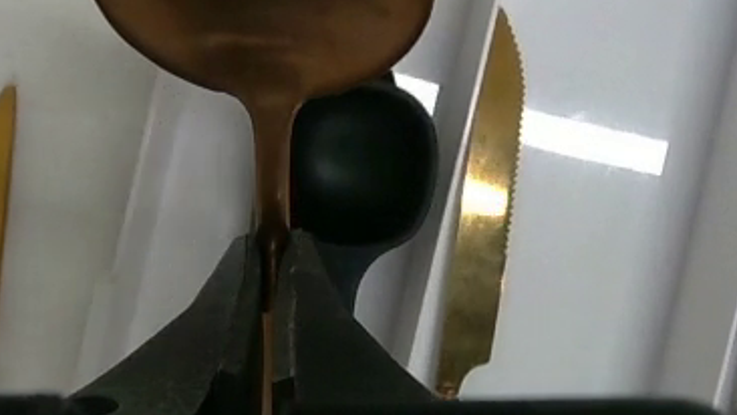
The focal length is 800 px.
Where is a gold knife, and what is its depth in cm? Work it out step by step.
Pixel: (474, 285)
Endpoints: (461, 201), (511, 209)
Apparent span = sqrt((511 - 461)^2 + (209 - 201)^2) = 51 px
Actual span: about 1.5 cm
Distance = focal length * actual span / apparent span = 800 * 1.5 / 51 = 23.5 cm
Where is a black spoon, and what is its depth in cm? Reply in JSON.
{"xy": [363, 182], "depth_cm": 20.4}
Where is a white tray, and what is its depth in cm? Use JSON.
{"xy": [697, 13], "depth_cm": 23.6}
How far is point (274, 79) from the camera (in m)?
0.128
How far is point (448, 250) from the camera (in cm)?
23.4
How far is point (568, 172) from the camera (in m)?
0.236
